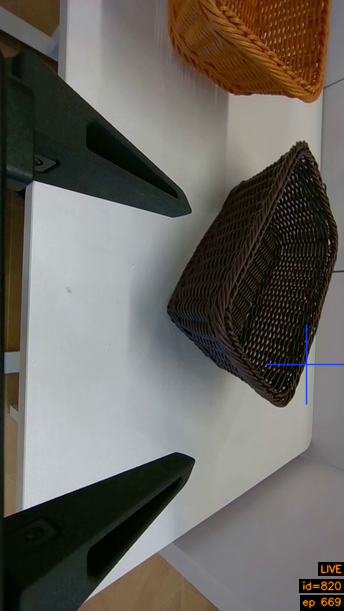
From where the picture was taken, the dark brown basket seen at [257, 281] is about 485 millimetres away.
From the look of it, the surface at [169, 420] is 367 millimetres from the camera.
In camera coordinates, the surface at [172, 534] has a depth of 373 millimetres.
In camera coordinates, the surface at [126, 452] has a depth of 321 millimetres.
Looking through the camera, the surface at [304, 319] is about 431 millimetres away.
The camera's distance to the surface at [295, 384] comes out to 387 millimetres.
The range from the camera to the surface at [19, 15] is 805 millimetres.
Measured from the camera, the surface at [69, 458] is 276 millimetres away.
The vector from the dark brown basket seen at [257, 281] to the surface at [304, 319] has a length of 93 millimetres.
